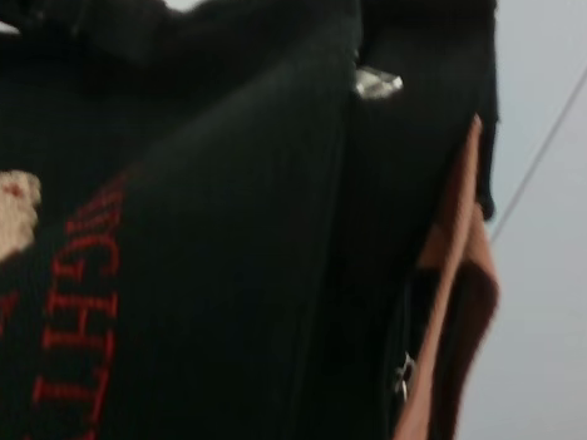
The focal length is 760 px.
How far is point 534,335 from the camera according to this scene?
0.581 metres

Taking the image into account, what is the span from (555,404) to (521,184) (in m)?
0.191

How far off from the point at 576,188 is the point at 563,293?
9.2cm

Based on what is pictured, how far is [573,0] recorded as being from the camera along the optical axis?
688 mm

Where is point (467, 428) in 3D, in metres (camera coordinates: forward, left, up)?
(0.585, -0.135, -0.162)

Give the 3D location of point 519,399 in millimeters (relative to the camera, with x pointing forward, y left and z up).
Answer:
(567, -171, -135)

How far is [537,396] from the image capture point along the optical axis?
55.9 cm

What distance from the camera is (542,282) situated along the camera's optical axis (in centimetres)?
59.7

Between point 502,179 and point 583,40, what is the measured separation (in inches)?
5.69

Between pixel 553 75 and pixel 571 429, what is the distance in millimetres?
311

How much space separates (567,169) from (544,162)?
0.022 m

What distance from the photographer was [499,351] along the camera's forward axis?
0.593 metres

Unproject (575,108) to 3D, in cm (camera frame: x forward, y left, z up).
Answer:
(64.5, -24.2, 9.6)

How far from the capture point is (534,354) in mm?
575

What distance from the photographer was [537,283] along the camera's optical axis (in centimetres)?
59.9

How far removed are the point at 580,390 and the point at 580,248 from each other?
112 mm

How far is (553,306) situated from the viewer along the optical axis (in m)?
0.582

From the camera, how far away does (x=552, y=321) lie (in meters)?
0.578
